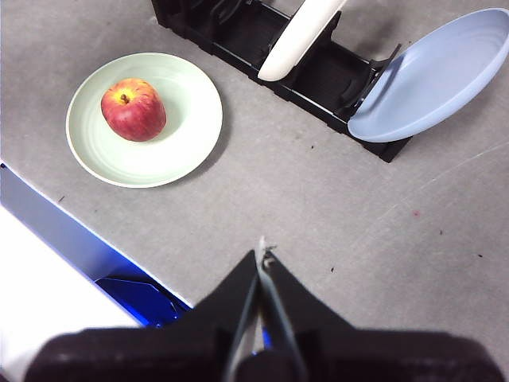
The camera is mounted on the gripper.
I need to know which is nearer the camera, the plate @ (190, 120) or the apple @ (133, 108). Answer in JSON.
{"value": "apple"}
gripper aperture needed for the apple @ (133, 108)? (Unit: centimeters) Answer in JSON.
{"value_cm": 6.9}
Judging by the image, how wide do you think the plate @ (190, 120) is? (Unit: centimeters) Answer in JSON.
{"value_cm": 19.8}
